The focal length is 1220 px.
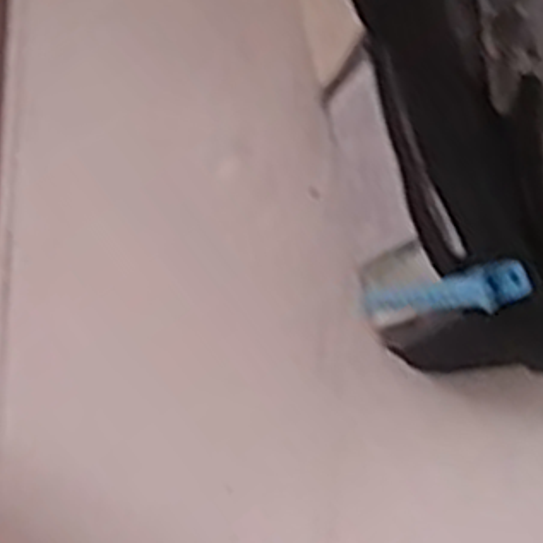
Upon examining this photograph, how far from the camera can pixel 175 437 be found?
41.1 centimetres

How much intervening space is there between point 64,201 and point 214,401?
0.290 feet

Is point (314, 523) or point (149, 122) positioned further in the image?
point (149, 122)

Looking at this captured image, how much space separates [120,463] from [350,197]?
11.8 centimetres

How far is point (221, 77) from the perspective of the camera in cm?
44.5

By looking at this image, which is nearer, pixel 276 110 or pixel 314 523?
pixel 314 523

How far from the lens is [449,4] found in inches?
15.22

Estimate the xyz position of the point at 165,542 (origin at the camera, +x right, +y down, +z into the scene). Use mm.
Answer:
(-34, 87, 401)

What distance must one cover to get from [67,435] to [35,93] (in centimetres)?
12.4

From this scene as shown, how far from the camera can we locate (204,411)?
41.4cm

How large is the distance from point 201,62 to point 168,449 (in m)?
0.141

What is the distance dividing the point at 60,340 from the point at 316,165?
10.6 centimetres

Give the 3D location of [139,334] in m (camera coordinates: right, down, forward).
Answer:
(-0.045, 0.021, 0.422)

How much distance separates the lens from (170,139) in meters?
0.440

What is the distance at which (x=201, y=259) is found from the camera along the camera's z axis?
429mm

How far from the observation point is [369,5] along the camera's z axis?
384mm

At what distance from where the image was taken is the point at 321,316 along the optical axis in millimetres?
419

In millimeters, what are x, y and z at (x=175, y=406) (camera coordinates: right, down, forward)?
(-32, 45, 415)

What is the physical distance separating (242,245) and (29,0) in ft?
0.408

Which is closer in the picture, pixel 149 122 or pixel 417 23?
pixel 417 23

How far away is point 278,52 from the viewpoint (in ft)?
1.456
